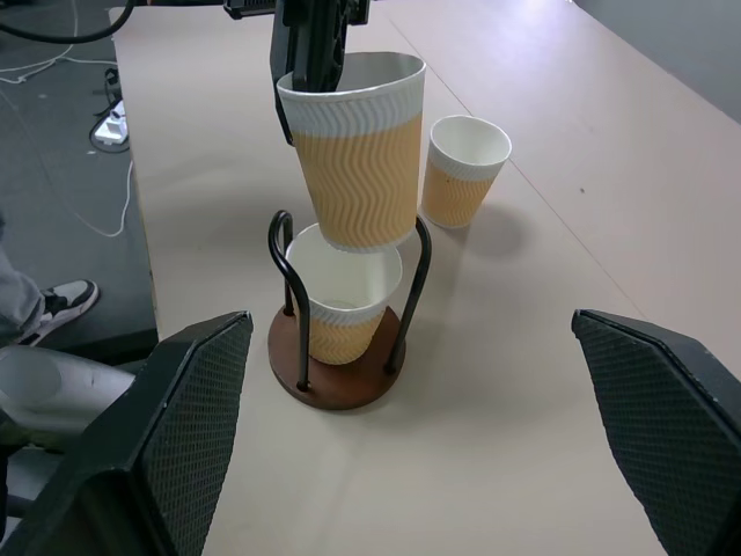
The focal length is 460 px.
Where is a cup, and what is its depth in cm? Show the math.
Position in the image: (469, 151)
Edges: (459, 225), (474, 118)
Size in the image = √((474 - 459)² + (225 - 118)²) = 108 px
Physical size ≈ 9.8 cm
Depth = focal length · physical size / size in the image = 460 · 9.8 / 108 = 41.7 cm
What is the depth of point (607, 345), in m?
0.091
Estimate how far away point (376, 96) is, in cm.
18.1
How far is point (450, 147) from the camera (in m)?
0.418
